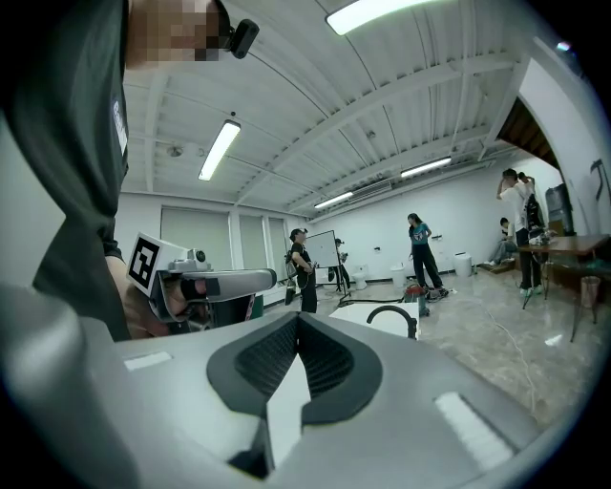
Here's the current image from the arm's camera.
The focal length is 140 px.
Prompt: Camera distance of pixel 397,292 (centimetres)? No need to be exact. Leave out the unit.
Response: 289

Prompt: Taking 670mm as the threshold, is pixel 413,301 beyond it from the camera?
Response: Yes.

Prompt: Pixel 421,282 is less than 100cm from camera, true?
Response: No.

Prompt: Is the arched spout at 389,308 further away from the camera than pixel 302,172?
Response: No.

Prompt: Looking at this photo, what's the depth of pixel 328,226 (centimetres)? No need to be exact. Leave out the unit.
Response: 539

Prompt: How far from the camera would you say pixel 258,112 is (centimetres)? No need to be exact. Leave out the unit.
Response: 141

